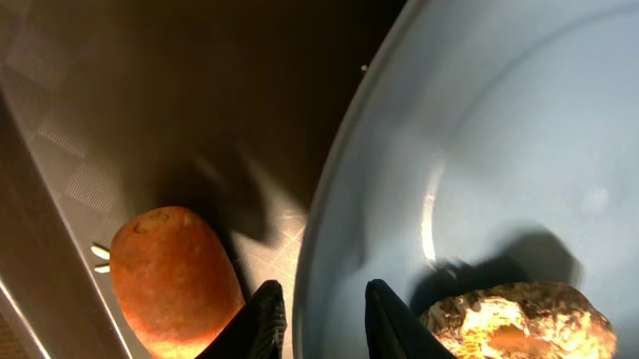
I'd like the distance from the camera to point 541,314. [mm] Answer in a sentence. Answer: Along the camera's viewing axis, point 541,314 is 103 mm out.
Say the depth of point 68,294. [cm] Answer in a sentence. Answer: Point 68,294 sits 10.9 cm from the camera.
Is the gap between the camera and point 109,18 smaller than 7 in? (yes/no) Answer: yes
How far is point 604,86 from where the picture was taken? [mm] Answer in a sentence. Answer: Point 604,86 lies at roughly 95 mm from the camera.
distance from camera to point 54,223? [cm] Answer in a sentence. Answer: The depth of point 54,223 is 9.9 cm.
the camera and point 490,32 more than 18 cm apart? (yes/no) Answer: no
